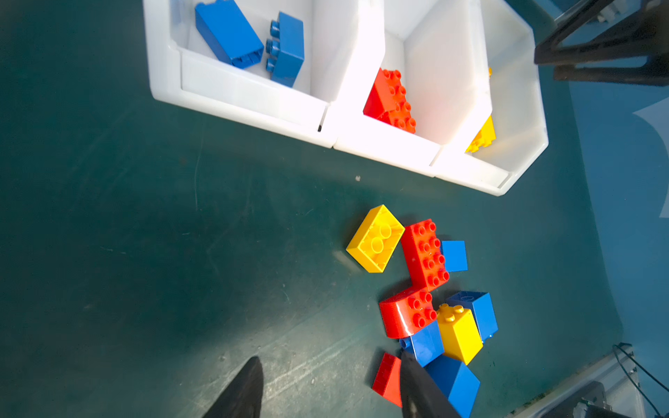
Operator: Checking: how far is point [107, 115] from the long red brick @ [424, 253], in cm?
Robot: Around 26.3 cm.
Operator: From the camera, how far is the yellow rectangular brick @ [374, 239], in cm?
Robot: Around 20.2 cm.
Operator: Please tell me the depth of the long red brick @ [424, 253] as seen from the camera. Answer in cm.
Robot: Around 23.1 cm.
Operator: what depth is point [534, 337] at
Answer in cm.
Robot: Around 32.8 cm.
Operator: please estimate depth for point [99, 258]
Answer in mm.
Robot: Around 135 mm.
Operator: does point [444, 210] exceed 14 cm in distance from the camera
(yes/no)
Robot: Yes.
